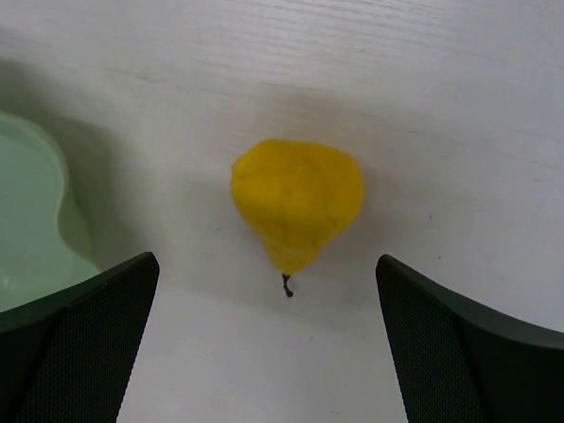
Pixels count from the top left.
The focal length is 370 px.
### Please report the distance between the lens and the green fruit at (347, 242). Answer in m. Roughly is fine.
I don't see a green fruit.

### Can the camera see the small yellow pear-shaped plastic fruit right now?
Yes

